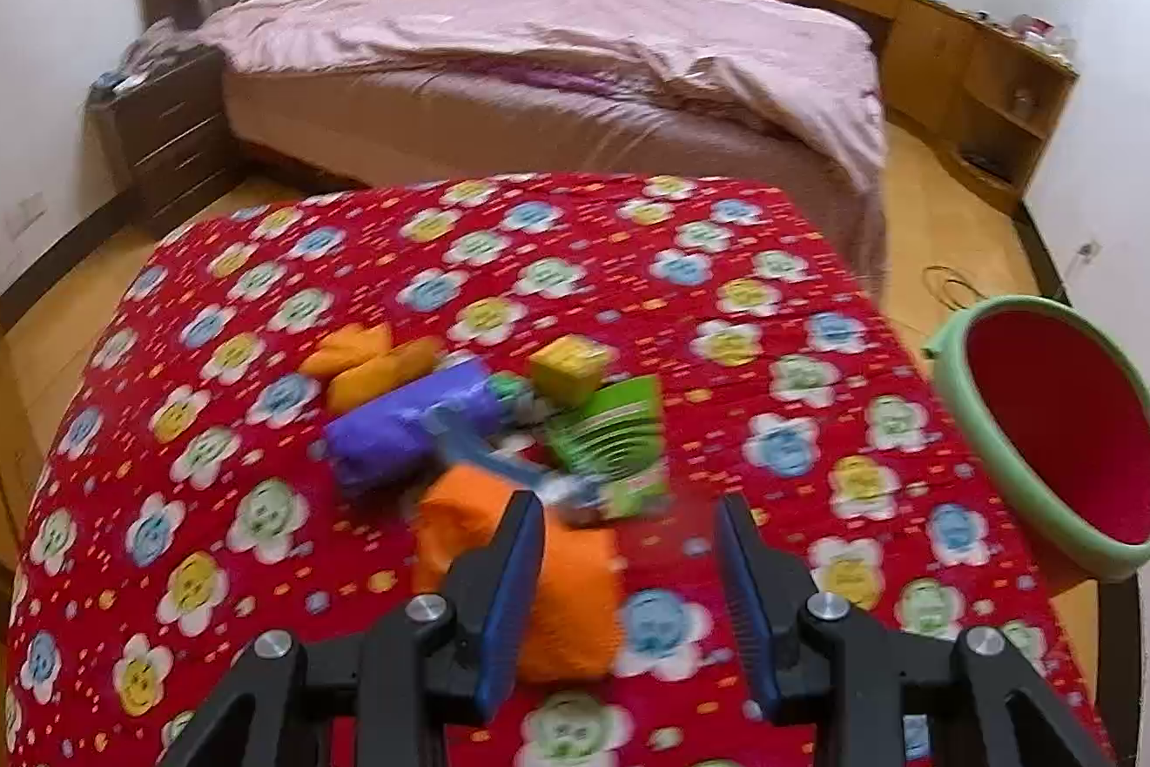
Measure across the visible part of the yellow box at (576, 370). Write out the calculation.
True span: about 3.2 cm
Opposite edges: (538, 350), (600, 384)
Apparent span = sqrt((600 - 538)^2 + (384 - 350)^2) = 71 px
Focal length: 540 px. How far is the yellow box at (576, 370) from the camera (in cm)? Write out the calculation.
Depth = focal length * true span / apparent span = 540 * 3.2 / 71 = 24.3 cm
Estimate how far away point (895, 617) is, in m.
0.196
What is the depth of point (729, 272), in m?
0.354
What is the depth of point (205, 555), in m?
0.172
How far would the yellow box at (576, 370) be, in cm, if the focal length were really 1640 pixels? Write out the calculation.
Depth = focal length * true span / apparent span = 1640 * 3.2 / 71 = 73.9 cm
